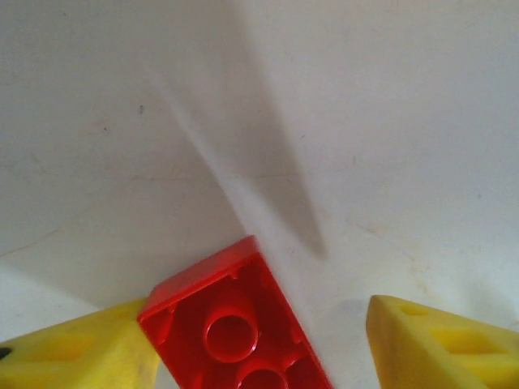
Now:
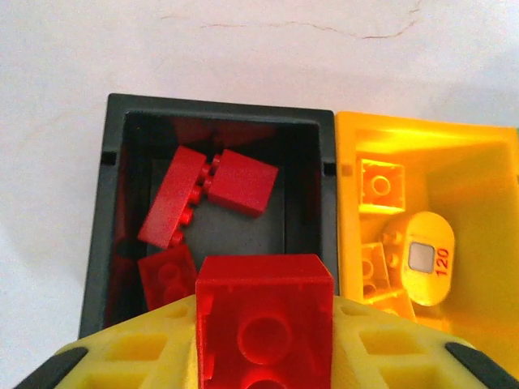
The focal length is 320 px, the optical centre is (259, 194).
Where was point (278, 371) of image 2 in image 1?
moved
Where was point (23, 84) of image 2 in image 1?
out of view
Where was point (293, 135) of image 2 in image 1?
out of view
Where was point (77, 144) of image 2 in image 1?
out of view
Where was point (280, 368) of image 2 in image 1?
moved
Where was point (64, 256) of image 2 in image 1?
out of view
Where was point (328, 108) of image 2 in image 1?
out of view
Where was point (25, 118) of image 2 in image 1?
out of view
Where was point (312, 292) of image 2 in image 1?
moved
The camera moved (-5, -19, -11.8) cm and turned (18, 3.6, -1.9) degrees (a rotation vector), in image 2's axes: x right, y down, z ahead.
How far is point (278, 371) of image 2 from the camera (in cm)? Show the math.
In image 1: it moved, so can't triangulate
Depth by eye ≈ 7.4 cm
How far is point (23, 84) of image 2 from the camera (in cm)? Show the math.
In image 1: out of view, so can't triangulate
Depth by eye ≈ 23.0 cm
